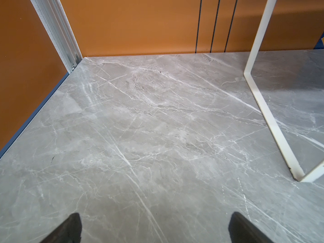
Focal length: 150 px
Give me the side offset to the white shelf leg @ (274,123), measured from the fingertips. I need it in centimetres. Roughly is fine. 17 cm to the right or so.
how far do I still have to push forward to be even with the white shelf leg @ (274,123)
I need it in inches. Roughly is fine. About 5 in along the axis.
